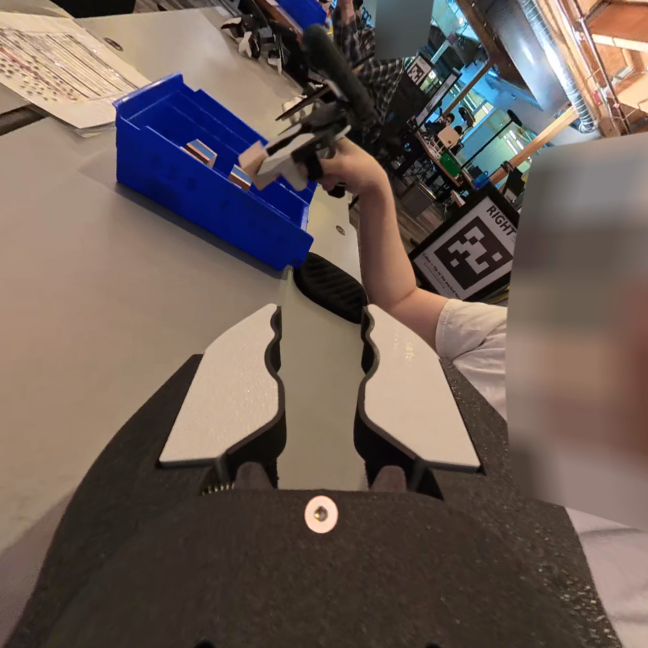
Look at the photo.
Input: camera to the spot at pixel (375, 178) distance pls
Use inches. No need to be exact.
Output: 16 inches.
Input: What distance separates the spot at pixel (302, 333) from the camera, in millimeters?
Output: 451 millimeters.
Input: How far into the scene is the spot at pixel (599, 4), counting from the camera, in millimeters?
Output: 4016 millimeters.
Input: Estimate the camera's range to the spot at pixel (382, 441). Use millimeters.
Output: 68 millimeters.
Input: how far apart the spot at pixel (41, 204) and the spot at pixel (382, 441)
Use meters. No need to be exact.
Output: 0.43 meters.
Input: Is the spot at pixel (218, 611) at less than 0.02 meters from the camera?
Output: No.
